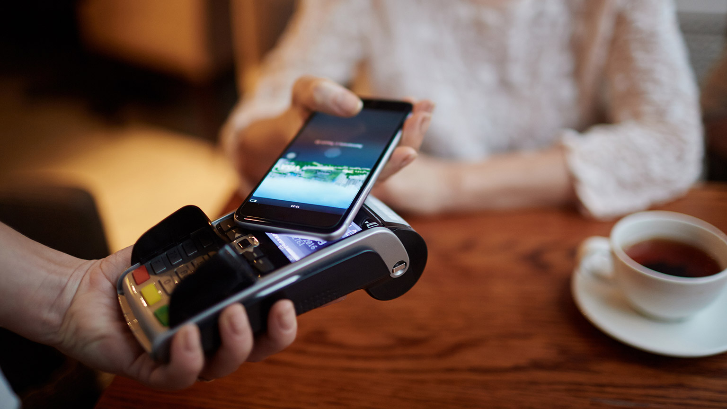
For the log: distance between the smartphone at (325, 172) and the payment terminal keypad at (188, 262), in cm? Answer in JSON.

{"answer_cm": 10.1}

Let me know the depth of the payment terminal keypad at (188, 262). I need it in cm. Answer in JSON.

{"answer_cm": 29.9}

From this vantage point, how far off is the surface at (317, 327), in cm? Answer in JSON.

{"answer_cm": 39.7}

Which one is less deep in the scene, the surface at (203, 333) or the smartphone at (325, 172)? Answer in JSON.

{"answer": "surface at (203, 333)"}

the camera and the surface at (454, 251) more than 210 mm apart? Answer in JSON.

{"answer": true}

